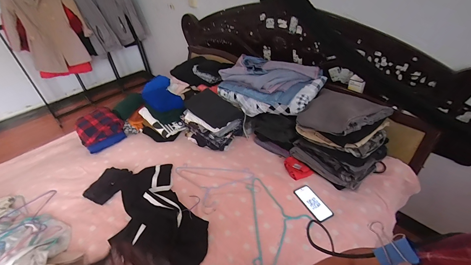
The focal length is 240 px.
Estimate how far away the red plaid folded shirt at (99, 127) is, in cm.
144.8
